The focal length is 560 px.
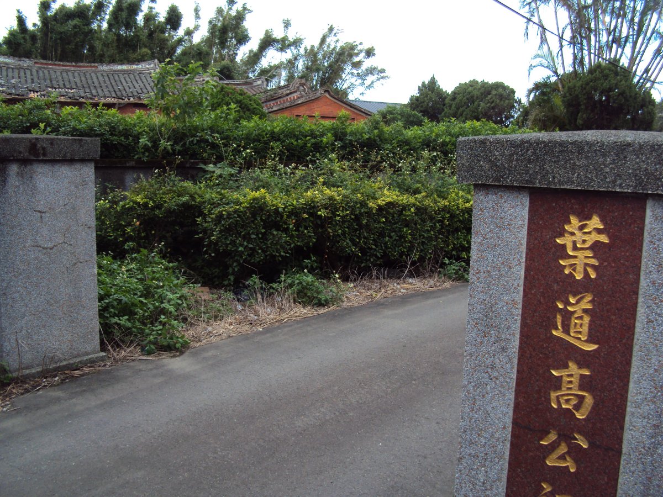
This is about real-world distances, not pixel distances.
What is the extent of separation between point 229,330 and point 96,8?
112 ft

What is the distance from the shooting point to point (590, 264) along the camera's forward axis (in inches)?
94.2

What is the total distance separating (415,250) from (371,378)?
346cm

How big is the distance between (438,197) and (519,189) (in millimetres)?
5862

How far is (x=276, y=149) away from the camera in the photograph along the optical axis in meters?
8.86

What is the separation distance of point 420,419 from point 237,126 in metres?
6.41

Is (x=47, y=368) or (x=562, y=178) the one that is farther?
(x=47, y=368)

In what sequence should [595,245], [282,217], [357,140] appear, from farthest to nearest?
[357,140] > [282,217] > [595,245]

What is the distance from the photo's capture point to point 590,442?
245 cm

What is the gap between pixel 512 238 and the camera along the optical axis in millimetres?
2555

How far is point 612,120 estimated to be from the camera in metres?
20.3

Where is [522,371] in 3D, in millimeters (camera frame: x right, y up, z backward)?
(876, -562, -2576)

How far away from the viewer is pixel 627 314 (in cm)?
233

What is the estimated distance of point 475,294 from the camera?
2646mm

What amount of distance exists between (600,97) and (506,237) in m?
19.9

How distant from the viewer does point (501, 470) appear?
2.66 meters

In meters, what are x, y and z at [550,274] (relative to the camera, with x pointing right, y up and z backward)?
(0.96, -0.11, -2.48)

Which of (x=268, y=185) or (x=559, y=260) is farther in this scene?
(x=268, y=185)

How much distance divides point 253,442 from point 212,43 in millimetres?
41548

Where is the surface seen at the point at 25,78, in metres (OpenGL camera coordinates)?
(-11.06, 6.17, -20.38)

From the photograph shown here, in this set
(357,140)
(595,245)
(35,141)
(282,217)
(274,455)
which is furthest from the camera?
(357,140)

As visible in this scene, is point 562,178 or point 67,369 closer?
point 562,178

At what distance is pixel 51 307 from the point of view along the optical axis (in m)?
4.41
